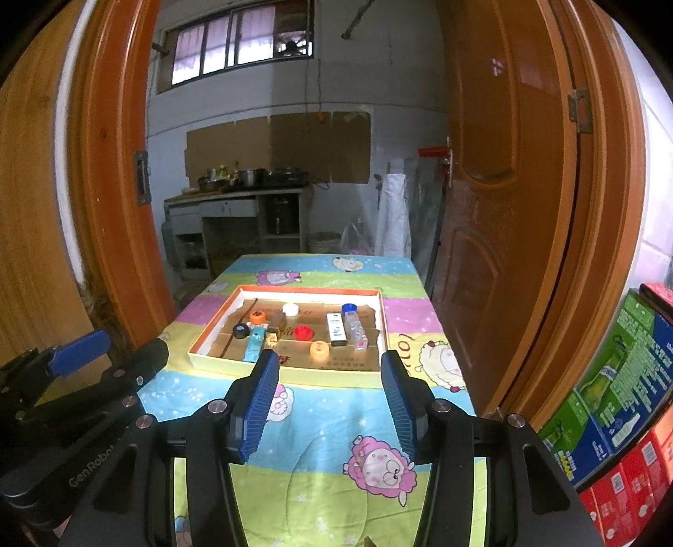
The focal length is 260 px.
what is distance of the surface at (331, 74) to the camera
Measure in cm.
173.0

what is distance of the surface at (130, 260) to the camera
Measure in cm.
35.4

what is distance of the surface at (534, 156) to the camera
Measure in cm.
40.8

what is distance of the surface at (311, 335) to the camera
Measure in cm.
42.7

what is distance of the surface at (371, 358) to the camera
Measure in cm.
39.0

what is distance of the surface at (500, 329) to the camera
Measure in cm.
62.0

